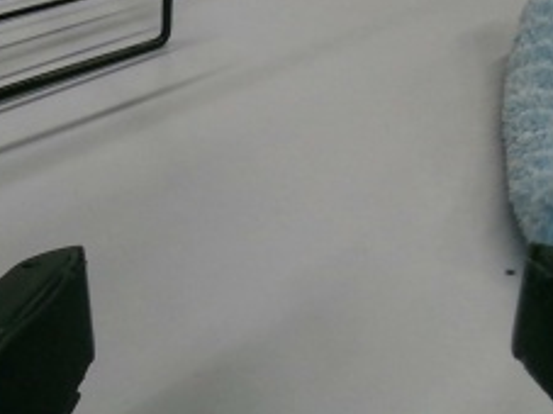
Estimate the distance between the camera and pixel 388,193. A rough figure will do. about 19 cm
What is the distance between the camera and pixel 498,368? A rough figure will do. about 15 cm
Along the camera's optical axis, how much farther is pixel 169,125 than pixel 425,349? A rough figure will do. about 5 cm
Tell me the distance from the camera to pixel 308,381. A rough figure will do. about 14 cm
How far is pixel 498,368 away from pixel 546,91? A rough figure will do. about 13 cm
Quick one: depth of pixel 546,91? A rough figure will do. about 22 cm
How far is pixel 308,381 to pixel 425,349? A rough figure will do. about 4 cm
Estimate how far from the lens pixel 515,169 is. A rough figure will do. about 20 cm
